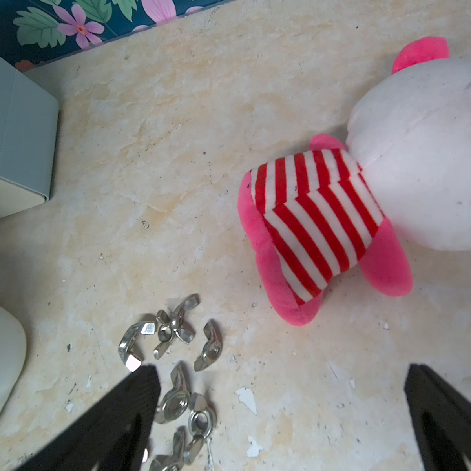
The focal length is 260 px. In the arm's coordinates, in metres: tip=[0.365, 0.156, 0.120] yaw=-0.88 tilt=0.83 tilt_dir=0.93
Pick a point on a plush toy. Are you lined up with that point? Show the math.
Plush toy: at (452, 161)
Spot straight below the gripper: (308, 356)
Gap right in the picture ~ 0.086 m
Gap up in the picture ~ 0.091 m
Picture right, in the arm's axes = (cos(yaw), sin(yaw)) = (cos(-0.88), sin(-0.88)) = (0.637, -0.771)
Picture up, in the arm's axes = (-sin(yaw), cos(yaw)) = (0.771, 0.637)
Move = gap right * picture right + gap up * picture up = 0.086 * (0.637, -0.771) + 0.091 * (0.771, 0.637) = (0.125, -0.008) m
Goal = tip + move = (0.365, 0.156) + (0.125, -0.008) = (0.490, 0.148) m
Length of the move = sqrt(0.125**2 + (-0.008)**2) = 0.125 m
Lined up (within 0.02 m)? 0.125 >= 0.02, so no
